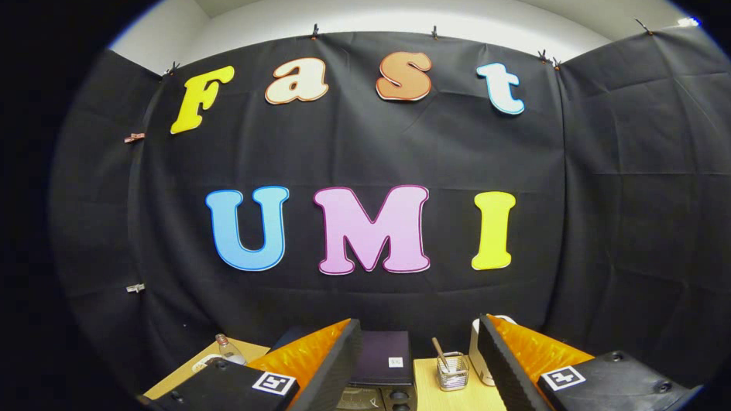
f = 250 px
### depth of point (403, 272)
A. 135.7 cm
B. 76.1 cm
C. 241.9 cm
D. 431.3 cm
B

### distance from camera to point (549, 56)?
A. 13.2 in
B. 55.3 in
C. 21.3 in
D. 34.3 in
D

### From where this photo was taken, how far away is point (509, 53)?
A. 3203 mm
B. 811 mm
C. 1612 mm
B

